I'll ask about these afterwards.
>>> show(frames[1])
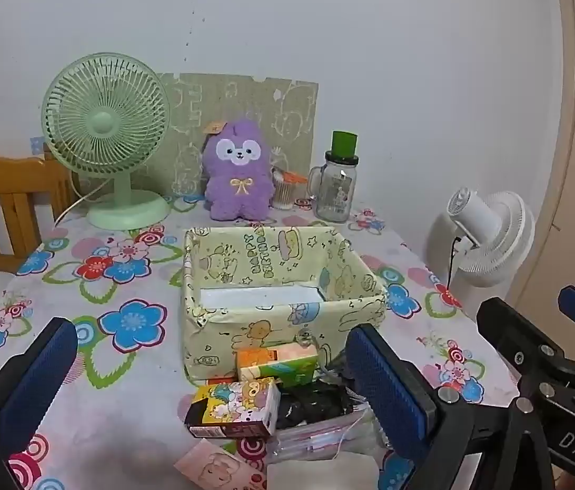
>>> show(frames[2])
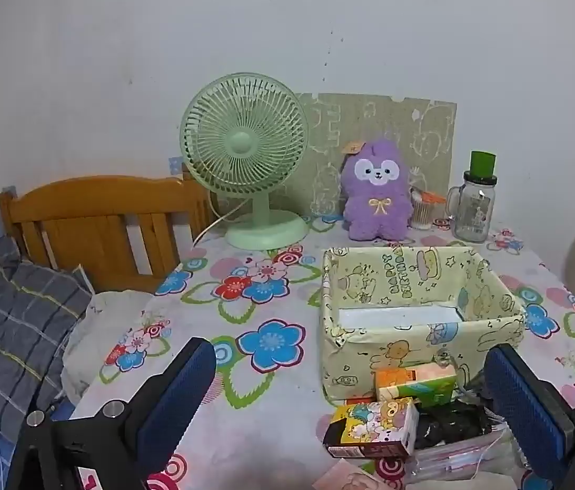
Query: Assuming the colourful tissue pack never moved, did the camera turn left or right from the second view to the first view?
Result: right
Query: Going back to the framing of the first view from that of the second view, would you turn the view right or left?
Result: right
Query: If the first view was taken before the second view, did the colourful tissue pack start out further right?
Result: no
